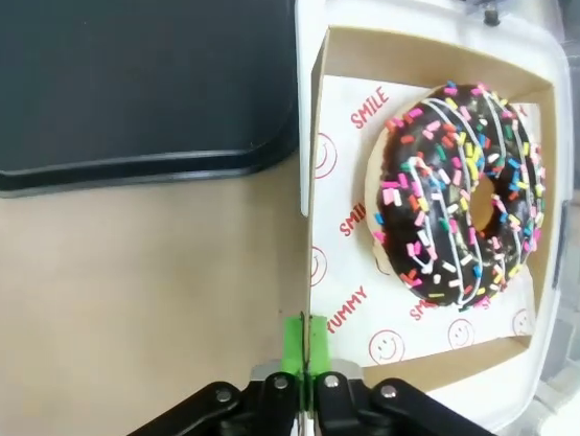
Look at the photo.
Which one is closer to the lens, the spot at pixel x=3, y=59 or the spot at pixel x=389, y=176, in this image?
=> The spot at pixel x=389, y=176
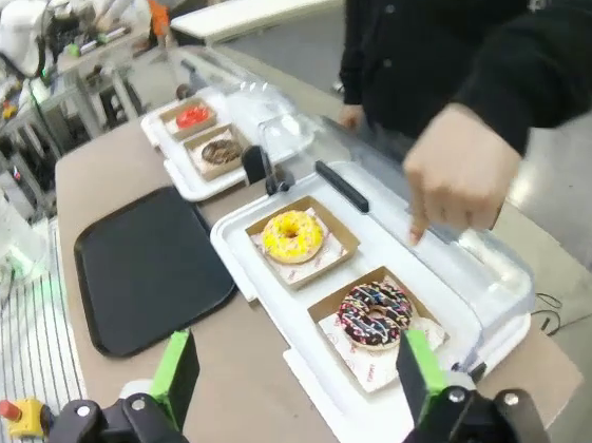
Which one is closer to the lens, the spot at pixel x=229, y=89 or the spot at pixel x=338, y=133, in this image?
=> The spot at pixel x=338, y=133
